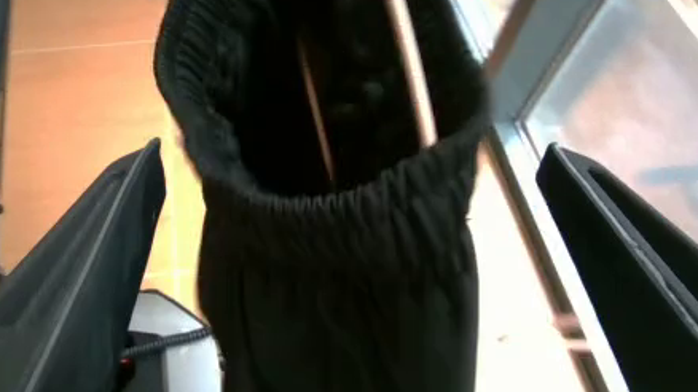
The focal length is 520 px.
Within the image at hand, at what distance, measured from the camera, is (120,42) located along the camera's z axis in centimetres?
158.0

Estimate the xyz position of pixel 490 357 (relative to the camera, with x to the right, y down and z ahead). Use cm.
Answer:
(34.2, 39.4, 128.4)

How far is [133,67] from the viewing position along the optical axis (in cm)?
154.3

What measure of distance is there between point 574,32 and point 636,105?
0.263m

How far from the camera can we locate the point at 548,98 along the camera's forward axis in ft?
5.020

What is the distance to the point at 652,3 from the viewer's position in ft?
3.709

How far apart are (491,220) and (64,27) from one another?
1452 mm

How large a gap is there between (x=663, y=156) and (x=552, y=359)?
1.789 feet

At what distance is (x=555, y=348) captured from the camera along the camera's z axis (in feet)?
4.330

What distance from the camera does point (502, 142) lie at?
1584mm

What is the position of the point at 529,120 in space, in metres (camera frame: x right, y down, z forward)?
(0.559, -0.236, 1.629)

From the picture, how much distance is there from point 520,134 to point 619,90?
0.363 metres

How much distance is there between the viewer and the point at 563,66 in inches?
57.22

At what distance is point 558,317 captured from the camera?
4.456ft

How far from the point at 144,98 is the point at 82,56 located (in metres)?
0.260

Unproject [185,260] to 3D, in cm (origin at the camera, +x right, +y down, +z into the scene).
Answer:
(-41.2, 16.2, 127.4)

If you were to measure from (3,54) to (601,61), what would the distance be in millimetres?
1290

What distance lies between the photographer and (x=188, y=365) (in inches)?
36.57
